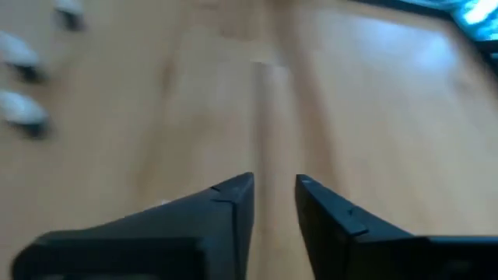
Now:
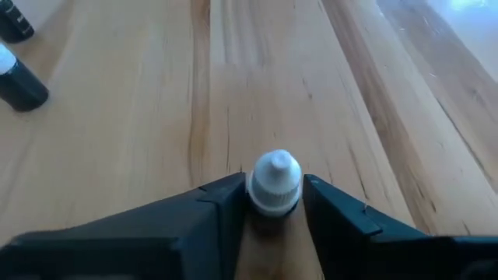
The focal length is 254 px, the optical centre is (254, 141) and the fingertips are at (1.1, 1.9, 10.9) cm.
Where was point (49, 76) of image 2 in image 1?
[56, 113]
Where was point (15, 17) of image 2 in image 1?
[34, 67]
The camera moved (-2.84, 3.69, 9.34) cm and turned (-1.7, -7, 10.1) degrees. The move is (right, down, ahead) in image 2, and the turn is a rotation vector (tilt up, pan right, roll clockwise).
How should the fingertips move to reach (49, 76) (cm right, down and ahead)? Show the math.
Same point in image 1: (56, 113)
Lens distortion: small
Without the rotation = (56, 113) rotated by (1.7, 7, -10.1) degrees = (99, 138)
Shift in y = 138 − 76 = 62 px
Pixels from centre = 138 − 141 = -3 px
Depth = (focal length × move down − pixels from centre × move ahead) / shift = (254 × 3.69 − (-3) × 9.34) / 62 = (937.26 − (-28.02)) / 62 = 965.28 / 62 = 15.6 cm
Right of the camera ≈ -12.8 cm
Down from the camera ≈ -4.0 cm
From the fingertips = (right, down, depth) − fingertips = (-12.8, -4.0, 15.6) − (1.1, 1.9, 10.9) = (-13.9, -5.9, 4.7) cm
Between the fingers? no
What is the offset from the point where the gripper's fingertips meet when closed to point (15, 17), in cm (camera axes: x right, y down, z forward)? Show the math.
Same point in image 1: (34, 67)
Lens distortion: small
Without the rotation = (34, 67) rotated by (1.7, 7, -10.1) degrees = (73, 100)
Shift in y = 100 − 17 = 83 px
Pixels from centre = 100 − 141 = -41 px
Depth = (focal length × move down − pixels from centre × move ahead) / shift = (254 × 3.69 − (-41) × 9.34) / 83 = (937.26 − (-382.94)) / 83 = 1320.2 / 83 = 15.9 cm
Right of the camera = (x − centre x) × depth / focal length = (15 − 254) × 15.9 / 254 = -15.0 cm
Down from the camera = (y − centre y) × depth / focal length = (17 − 141) × 15.9 / 254 = -7.8 cm
From the fingertips = (right, down, depth) − fingertips = (-15.0, -7.8, 15.9) − (1.1, 1.9, 10.9) = (-16.1, -9.7, 5.0) cm
Between the fingers? no
